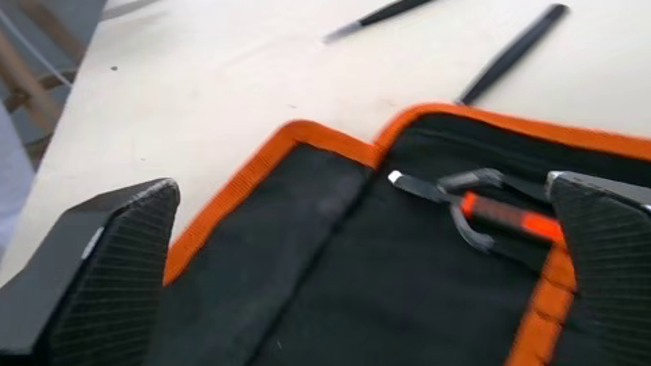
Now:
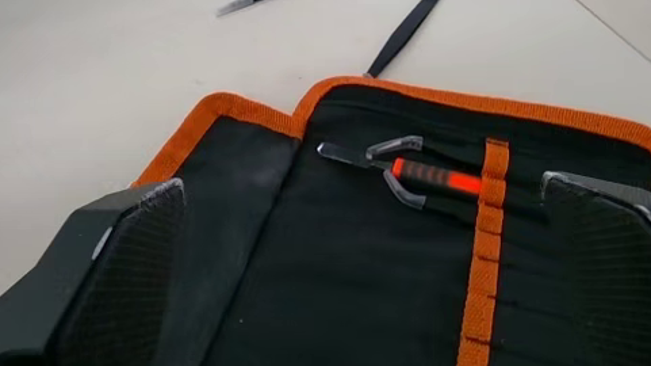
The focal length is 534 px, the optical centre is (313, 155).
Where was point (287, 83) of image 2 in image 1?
[377, 110]
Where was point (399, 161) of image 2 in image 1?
[471, 197]
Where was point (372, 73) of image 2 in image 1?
[464, 100]
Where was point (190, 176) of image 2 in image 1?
[258, 201]
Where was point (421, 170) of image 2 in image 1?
[494, 207]
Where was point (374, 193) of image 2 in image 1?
[442, 230]
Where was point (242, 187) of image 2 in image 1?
[306, 213]
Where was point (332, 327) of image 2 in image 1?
[362, 365]
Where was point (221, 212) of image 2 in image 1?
[282, 236]
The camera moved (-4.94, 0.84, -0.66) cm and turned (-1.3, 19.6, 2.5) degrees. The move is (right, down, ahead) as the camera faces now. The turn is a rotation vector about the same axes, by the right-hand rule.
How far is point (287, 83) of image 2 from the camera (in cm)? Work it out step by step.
Match in image 1: (377, 110)
Lens distortion: small
Corrected for the turn = (377, 110) rotated by (1.3, -19.6, -2.5) degrees = (190, 98)
Disparity in x = 190 − 287 = -97 px
Pixels from centre = 190 − 313 = -123 px
Depth = (focal length × move right − pixels from centre × move ahead) / disparity = (534 × (-4.94) − (-123) × (-0.66)) / (-97) = (-2637.96 − 81.18) / (-97) = -2719.14 / (-97) = 28.0 cm
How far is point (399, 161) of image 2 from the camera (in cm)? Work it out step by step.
Match in image 1: (471, 197)
Lens distortion: small
Corrected for the turn = (471, 197) rotated by (1.3, -19.6, -2.5) degrees = (285, 181)
Disparity in x = 285 − 399 = -114 px
Pixels from centre = 285 − 313 = -28 px
Depth = (focal length × move right − pixels from centre × move ahead) / disparity = (534 × (-4.94) − (-28) × (-0.66)) / (-114) = (-2637.96 − 18.48) / (-114) = -2656.44 / (-114) = 23.3 cm
